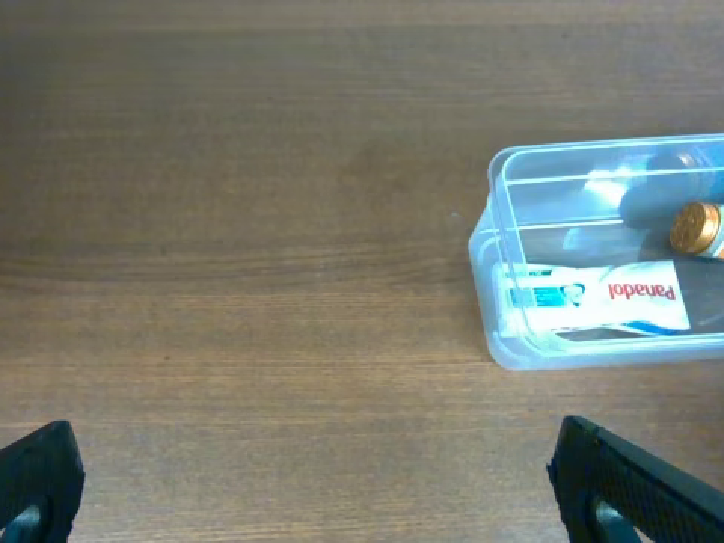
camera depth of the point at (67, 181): 0.392 meters
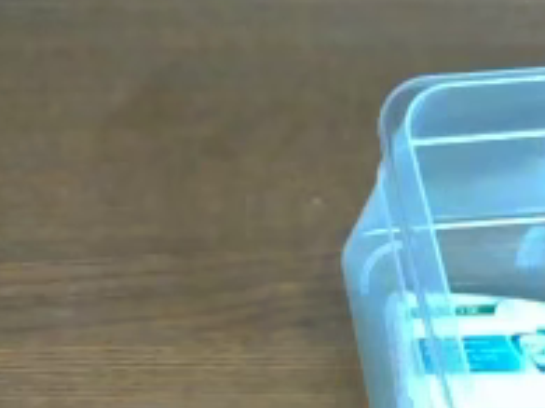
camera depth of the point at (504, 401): 0.345 meters
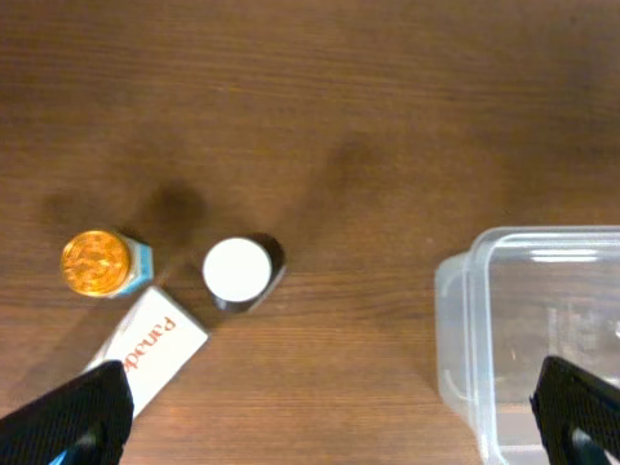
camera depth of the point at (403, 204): 0.323 meters
